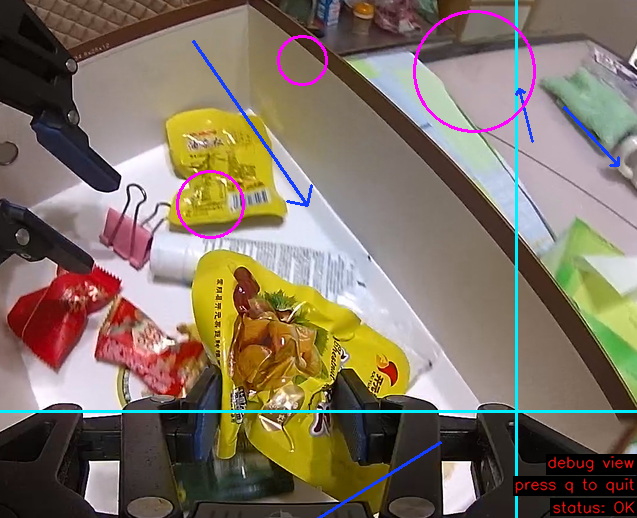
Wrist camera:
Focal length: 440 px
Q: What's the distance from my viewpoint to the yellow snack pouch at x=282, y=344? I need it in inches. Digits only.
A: 5.1
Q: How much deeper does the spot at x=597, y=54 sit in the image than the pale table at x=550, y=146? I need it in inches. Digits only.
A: 3.4
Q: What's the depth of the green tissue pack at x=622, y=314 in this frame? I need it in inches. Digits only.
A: 8.5
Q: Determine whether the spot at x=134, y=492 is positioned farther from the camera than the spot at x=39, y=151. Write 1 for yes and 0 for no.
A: 0
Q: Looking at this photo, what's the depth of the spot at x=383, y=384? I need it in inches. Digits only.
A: 5.7
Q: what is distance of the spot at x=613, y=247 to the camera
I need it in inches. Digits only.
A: 9.6
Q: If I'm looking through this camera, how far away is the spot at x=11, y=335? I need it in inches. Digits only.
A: 9.3
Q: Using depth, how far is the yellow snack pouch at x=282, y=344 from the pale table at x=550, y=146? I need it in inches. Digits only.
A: 15.1
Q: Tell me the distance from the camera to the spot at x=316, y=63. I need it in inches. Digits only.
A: 9.6
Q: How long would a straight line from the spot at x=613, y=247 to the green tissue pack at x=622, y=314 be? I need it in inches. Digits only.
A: 2.0
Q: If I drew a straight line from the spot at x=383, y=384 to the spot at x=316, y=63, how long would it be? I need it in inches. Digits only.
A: 7.3
